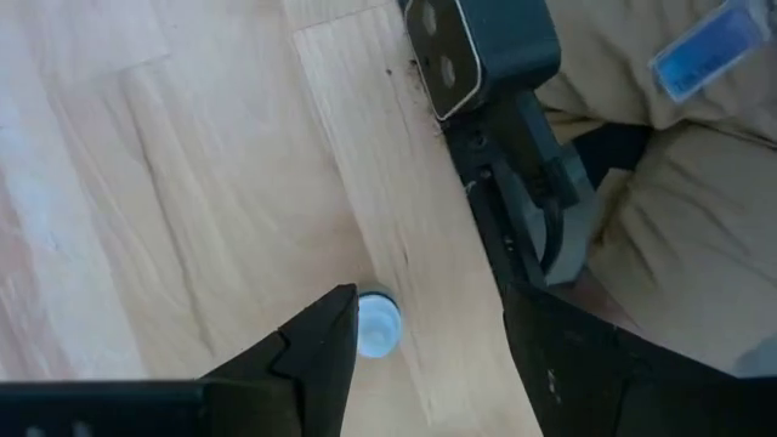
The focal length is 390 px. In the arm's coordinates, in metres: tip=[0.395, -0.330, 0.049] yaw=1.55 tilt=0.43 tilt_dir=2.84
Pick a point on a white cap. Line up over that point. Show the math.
White cap: pixel (379, 311)
Where the gripper would land: (402, 278)
Error right in the image ≈ -0.013 m
Error up in the image ≈ -0.007 m
Image right, in the arm's axes = (cos(yaw), sin(yaw)) = (cos(1.55), sin(1.55)) = (0.021, 1.000)
Image up, in the arm's axes = (-sin(yaw), cos(yaw)) = (-1.000, 0.021)
Move = error right × image right + error up × image up = -0.013 × (0.021, 1.000) + (-0.007) × (-1.000, 0.021) = (0.007, -0.013) m
Target = tip + move = (0.395, -0.330) + (0.007, -0.013) = (0.402, -0.343) m
Distance to move = √(0.007² + (-0.013)²) = 0.015 m
Lined up to begin with (within 0.02 m)? 0.015 < 0.02, so yes
